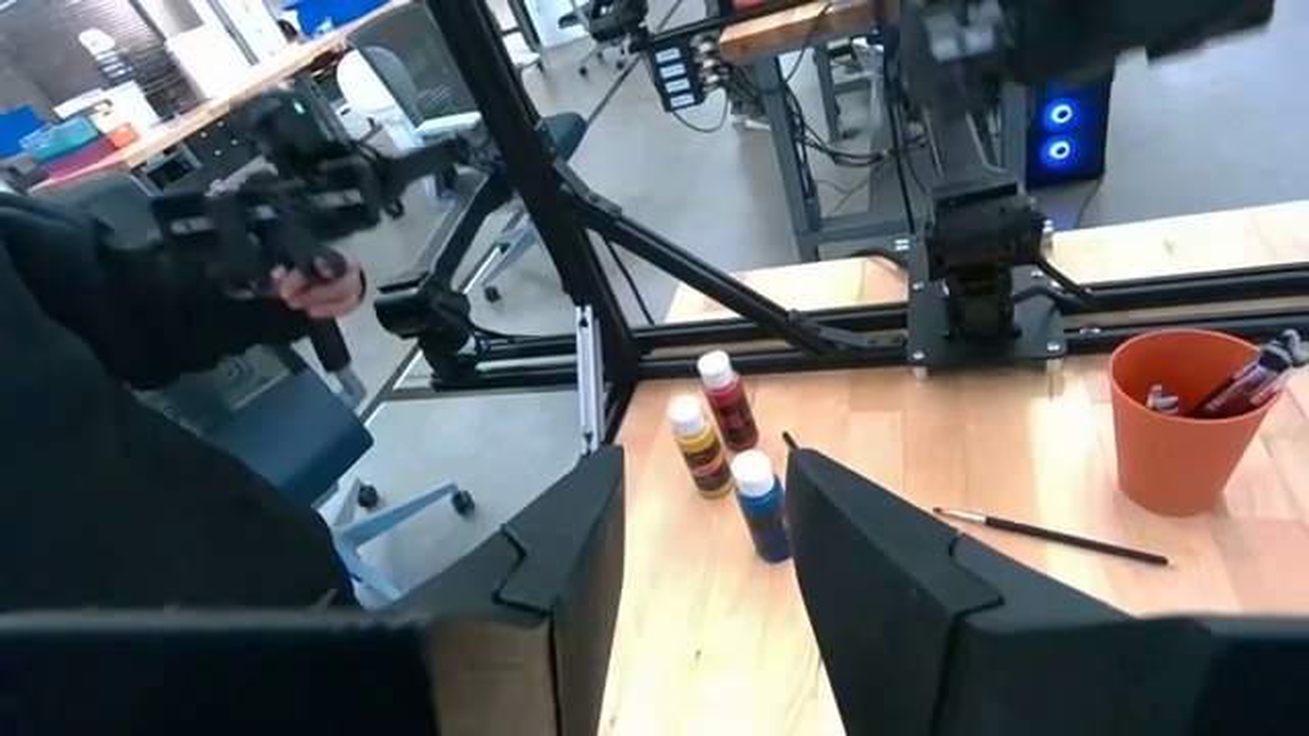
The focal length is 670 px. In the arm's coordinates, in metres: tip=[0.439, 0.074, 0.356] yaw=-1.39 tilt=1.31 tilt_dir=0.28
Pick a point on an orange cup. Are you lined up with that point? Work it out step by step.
Orange cup: pixel (1185, 418)
Going straight down, the gripper lands: below the picture
Gap right in the picture ≈ 0.225 m
Gap up in the picture ≈ 0.212 m
Picture right, in the arm's axes = (cos(yaw), sin(yaw)) = (cos(-1.39), sin(-1.39)) = (0.180, -0.984)
Picture up, in the arm's axes = (-sin(yaw), cos(yaw)) = (0.984, 0.180)
Move = gap right * picture right + gap up * picture up = 0.225 * (0.180, -0.984) + 0.212 * (0.984, 0.180) = (0.249, -0.183) m
Target = tip + move = (0.439, 0.074) + (0.249, -0.183) = (0.688, -0.109) m
Distance to move = sqrt(0.249^2 + (-0.183)^2) = 0.309 m
Lined up (within 0.02 m)? 0.309 >= 0.02, so no
